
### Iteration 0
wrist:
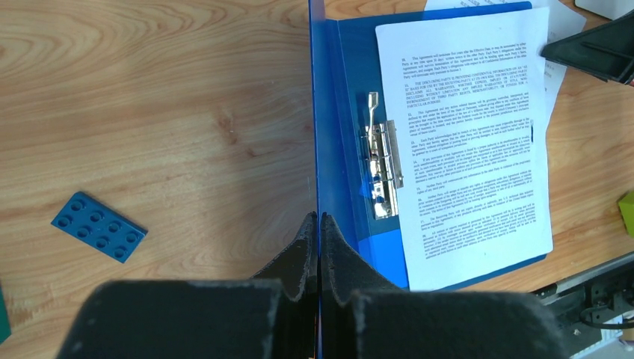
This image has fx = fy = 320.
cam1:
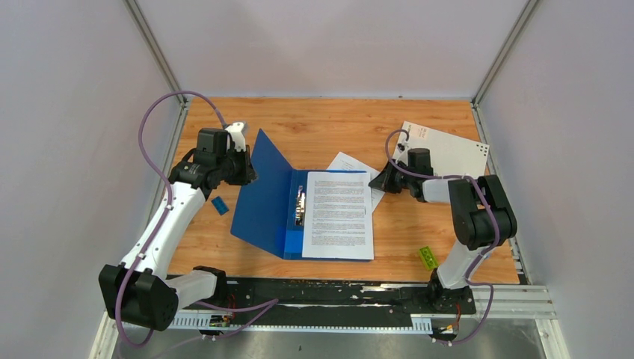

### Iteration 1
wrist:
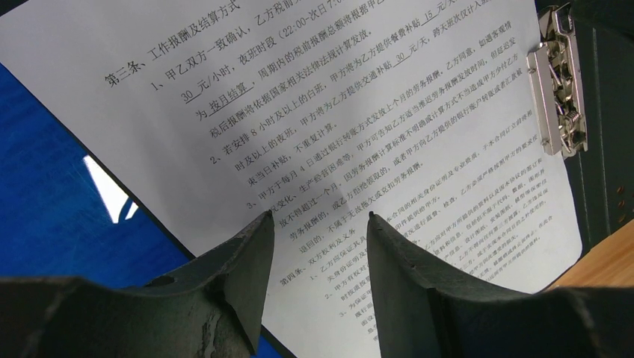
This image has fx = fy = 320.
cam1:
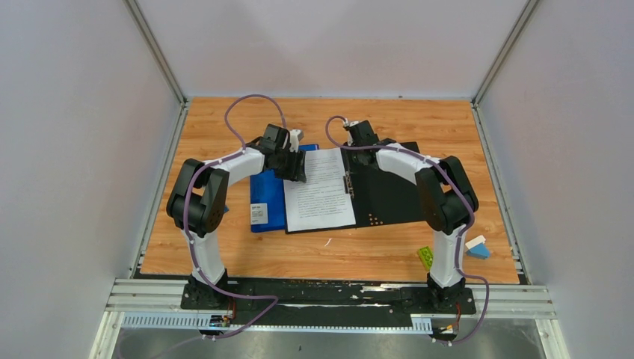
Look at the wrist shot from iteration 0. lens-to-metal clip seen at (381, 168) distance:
13.3 inches
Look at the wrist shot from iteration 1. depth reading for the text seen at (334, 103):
5.7 inches
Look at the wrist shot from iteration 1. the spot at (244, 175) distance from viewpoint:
5.6 inches
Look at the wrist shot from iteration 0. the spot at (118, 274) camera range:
11.2 inches
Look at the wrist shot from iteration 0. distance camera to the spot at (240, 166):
11.9 inches
